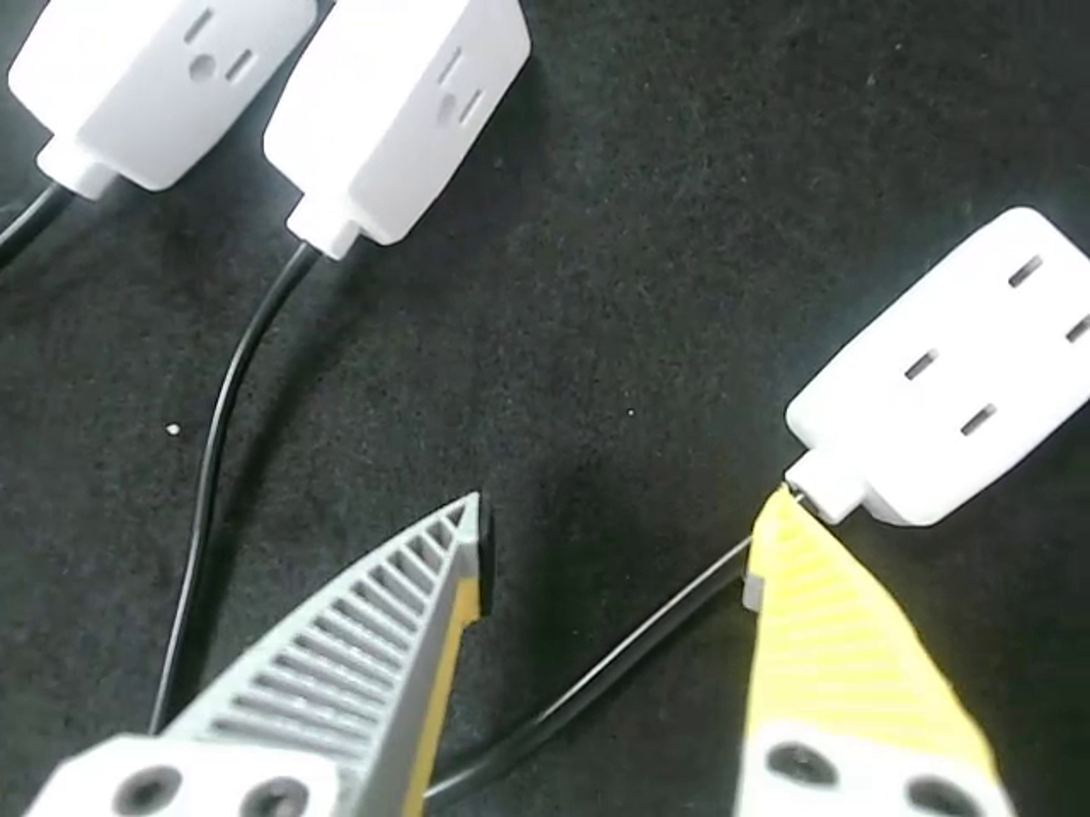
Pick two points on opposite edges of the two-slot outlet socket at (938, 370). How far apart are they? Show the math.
Physical size ≈ 3.1 cm
Opposite edges: (884, 309), (1019, 461)
Size in the image = sqrt((1019 - 884)^2 + (461 - 309)^2) = 203 px
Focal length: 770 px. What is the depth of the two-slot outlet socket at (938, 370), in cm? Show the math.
Depth = focal length * physical size / size in the image = 770 * 3.1 / 203 = 11.8 cm
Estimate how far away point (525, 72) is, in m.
0.152
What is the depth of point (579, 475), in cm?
14.4
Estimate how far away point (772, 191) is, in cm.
14.7
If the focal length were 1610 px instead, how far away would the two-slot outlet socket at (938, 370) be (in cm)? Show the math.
Depth = focal length * physical size / size in the image = 1610 * 3.1 / 203 = 24.6 cm
